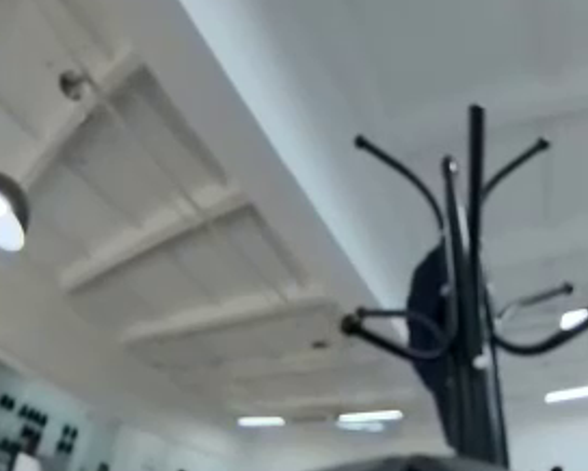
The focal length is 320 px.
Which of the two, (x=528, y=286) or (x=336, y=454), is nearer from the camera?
(x=528, y=286)

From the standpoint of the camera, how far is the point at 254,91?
1042mm

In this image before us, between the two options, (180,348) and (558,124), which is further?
(180,348)

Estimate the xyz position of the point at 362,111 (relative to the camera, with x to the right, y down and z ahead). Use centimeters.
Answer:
(46.4, -93.6, 238.4)

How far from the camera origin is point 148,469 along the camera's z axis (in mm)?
5053

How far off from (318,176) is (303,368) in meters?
4.318

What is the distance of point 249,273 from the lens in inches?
156.58

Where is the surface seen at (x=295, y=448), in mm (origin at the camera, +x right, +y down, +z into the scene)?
(-203, 4170, 5749)

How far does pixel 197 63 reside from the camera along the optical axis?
0.922 m

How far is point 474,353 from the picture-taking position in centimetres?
25.7

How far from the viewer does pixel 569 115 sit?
74.89 inches

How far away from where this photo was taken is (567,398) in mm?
3871

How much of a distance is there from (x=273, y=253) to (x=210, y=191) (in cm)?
92.6

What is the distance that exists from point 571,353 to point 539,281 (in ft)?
6.154

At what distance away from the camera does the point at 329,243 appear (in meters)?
1.301

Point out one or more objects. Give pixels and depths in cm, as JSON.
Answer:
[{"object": "rack", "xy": [470, 303], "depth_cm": 29.4}]

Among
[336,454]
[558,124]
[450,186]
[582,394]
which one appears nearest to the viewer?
[450,186]

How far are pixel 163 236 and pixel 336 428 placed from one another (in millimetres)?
4783
